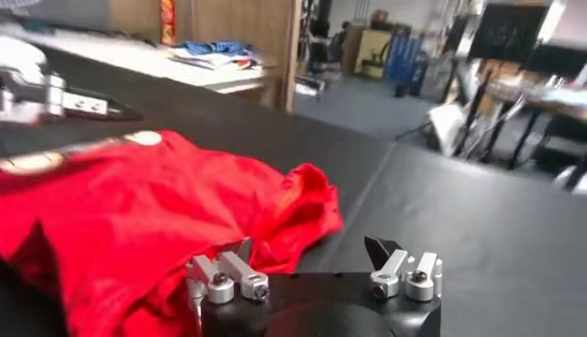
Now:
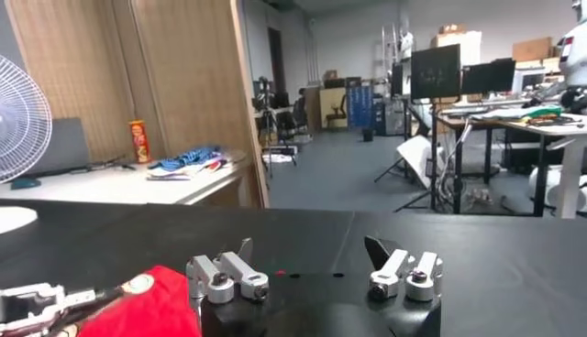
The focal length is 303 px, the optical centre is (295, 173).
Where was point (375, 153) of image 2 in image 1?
[402, 111]
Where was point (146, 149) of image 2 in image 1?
[172, 30]
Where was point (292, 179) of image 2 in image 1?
[311, 113]
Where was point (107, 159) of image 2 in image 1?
[130, 32]
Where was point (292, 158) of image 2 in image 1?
[316, 93]
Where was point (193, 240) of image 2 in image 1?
[212, 121]
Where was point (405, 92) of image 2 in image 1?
[462, 49]
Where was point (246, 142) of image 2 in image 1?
[281, 50]
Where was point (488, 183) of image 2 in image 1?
[508, 171]
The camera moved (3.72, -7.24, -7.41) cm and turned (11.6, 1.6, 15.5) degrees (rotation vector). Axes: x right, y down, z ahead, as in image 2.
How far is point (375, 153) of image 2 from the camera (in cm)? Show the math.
Match in image 1: (402, 111)
Lens distortion: small
Corrected for the turn = (402, 111) rotated by (-11.6, -1.6, -15.5) degrees = (378, 149)
Disparity in y = 149 − 153 = -4 px, too small to triangulate
Depth by eye ≈ 472.8 cm
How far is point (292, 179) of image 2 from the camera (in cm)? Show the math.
Match in image 1: (311, 113)
Lens distortion: small
Corrected for the turn = (311, 113) rotated by (-11.6, -1.6, -15.5) degrees = (294, 173)
Disparity in y = 173 − 179 = -6 px, too small to triangulate
Depth by eye ≈ 387.2 cm
